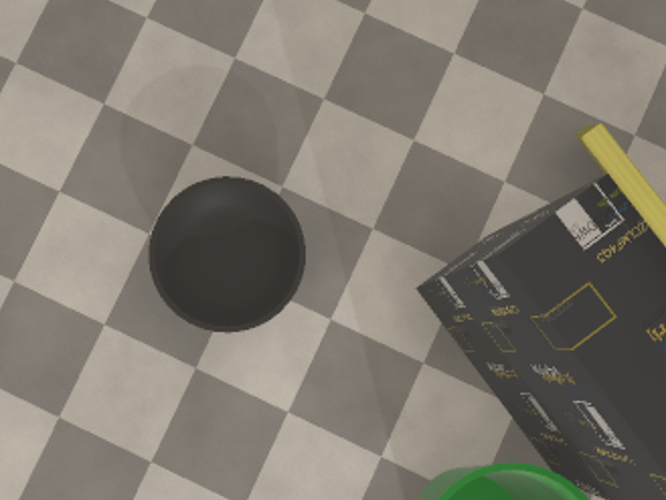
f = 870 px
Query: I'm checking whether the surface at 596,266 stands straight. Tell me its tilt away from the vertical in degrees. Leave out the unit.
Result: 90
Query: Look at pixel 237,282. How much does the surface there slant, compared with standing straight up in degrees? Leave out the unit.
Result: 90
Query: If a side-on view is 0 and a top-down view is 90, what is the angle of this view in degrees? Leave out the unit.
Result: 82
